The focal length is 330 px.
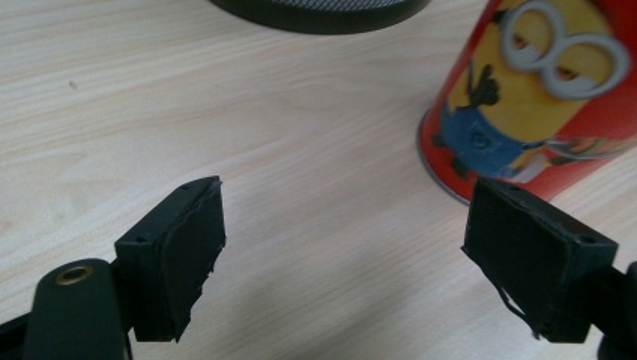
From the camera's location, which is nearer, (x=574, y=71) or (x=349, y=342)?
(x=574, y=71)

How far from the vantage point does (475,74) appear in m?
0.11

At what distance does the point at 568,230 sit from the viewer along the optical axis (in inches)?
2.56

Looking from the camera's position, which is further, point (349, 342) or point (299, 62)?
point (299, 62)

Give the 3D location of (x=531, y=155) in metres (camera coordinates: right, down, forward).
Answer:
(0.070, -0.008, 0.107)

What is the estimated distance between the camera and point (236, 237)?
0.13 meters

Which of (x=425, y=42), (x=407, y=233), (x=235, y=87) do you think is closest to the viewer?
(x=407, y=233)

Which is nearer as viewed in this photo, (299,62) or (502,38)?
(502,38)

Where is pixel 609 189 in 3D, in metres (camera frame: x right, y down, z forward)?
(0.137, 0.004, 0.153)

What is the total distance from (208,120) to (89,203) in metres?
0.06

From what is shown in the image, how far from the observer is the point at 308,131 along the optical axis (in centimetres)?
15.9

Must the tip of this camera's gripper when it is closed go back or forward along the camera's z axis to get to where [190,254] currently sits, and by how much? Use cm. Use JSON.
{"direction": "back", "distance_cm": 3.9}

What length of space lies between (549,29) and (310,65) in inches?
4.68

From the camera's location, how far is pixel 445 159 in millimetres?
138

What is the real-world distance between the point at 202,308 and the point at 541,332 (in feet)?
0.34

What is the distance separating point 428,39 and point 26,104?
0.22m

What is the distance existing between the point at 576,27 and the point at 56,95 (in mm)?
209

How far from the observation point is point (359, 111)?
0.548ft

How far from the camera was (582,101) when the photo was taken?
0.09 meters

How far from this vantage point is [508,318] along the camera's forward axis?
0.12 meters

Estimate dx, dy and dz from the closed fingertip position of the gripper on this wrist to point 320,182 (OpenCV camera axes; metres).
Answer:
(-0.009, -0.007, 0.032)

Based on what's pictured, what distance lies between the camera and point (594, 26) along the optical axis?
0.08 m

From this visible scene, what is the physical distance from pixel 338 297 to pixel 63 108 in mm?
156

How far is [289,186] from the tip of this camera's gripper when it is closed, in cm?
3.7

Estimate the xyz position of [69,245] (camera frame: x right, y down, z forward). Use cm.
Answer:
(-9.6, 2.5, 12.4)

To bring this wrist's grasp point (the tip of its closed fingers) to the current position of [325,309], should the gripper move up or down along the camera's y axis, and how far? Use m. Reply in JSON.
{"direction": "down", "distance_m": 0.040}

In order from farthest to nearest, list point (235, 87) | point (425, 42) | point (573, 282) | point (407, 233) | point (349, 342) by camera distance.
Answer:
1. point (425, 42)
2. point (235, 87)
3. point (407, 233)
4. point (349, 342)
5. point (573, 282)
